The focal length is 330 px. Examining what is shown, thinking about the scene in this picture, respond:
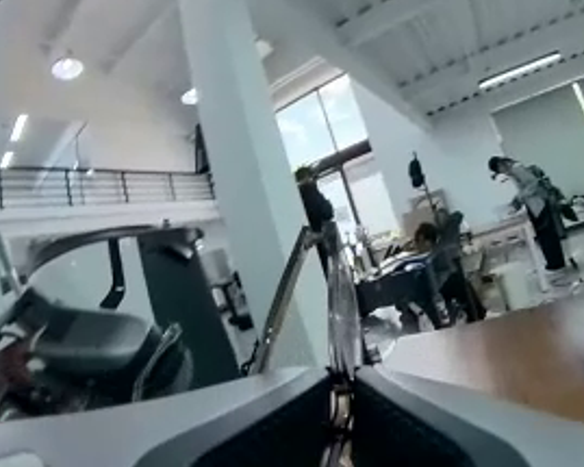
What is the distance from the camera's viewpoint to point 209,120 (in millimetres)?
1268

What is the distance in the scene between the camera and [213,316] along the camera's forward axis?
4.404 ft

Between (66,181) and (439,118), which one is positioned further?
(66,181)

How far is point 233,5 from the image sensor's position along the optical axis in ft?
4.215

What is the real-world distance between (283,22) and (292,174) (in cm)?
149.4

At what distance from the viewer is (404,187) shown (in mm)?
5323

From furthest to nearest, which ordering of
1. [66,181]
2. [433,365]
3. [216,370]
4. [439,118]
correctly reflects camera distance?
1. [66,181]
2. [439,118]
3. [216,370]
4. [433,365]

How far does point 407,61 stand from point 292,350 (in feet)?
12.087

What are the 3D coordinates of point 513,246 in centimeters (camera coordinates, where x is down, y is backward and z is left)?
(26.5, -461.4, -357.8)

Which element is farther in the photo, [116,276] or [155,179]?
[155,179]

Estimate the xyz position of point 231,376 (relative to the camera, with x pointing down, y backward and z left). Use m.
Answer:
(0.581, -1.298, 0.254)

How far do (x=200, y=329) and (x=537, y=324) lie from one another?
1143 millimetres

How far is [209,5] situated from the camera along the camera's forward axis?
122.1 cm

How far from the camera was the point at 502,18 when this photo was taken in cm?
269.1

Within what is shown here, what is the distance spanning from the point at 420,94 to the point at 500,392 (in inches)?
173.00

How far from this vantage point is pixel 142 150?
7.052m

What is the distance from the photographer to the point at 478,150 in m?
4.510
